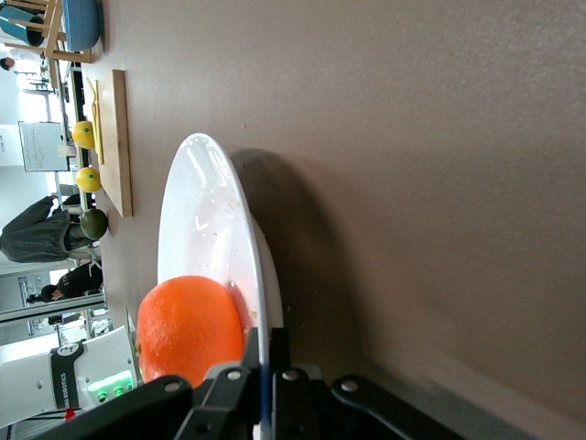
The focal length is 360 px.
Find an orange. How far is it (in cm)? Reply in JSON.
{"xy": [188, 324], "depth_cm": 19.9}
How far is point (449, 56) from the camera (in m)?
0.109
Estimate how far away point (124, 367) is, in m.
0.704
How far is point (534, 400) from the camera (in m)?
0.098
